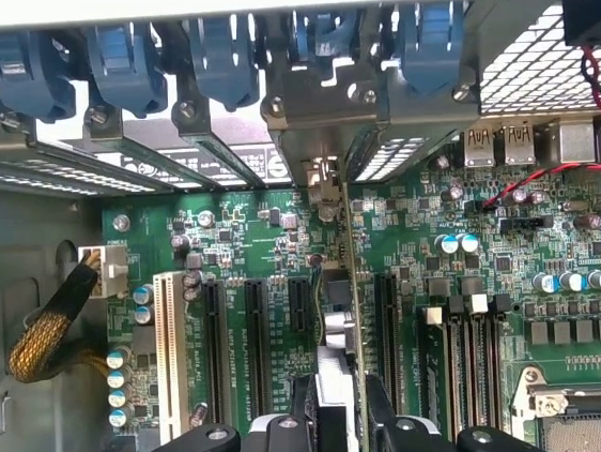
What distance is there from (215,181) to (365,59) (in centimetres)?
11.0

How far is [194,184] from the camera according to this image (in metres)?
0.19

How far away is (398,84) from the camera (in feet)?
0.30

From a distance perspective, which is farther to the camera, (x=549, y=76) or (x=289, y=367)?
(x=289, y=367)

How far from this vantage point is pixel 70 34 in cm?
8.7

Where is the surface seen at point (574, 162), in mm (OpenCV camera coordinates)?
(114, -26, 172)

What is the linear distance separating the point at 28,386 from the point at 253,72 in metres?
0.15

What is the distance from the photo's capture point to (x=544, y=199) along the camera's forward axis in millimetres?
199

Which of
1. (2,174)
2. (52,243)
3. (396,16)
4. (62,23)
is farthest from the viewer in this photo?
(52,243)

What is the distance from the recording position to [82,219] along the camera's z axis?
0.20 m

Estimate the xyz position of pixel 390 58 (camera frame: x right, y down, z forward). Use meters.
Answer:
(0.020, -0.036, 0.091)

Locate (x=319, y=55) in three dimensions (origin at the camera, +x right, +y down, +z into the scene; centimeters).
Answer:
(0.4, -3.5, 8.7)

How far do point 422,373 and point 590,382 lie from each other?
80 millimetres

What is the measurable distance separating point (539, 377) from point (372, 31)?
185mm

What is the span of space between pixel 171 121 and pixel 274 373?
0.14 meters

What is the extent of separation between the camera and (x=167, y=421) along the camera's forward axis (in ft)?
0.63

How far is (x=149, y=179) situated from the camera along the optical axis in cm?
16.8

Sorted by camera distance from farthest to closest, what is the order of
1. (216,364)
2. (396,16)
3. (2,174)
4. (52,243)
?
(216,364)
(52,243)
(2,174)
(396,16)

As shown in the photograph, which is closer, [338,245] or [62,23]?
[62,23]

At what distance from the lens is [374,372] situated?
0.20 m

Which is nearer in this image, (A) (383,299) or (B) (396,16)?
(B) (396,16)

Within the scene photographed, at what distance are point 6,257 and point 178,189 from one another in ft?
0.24

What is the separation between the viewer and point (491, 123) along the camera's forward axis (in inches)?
6.99
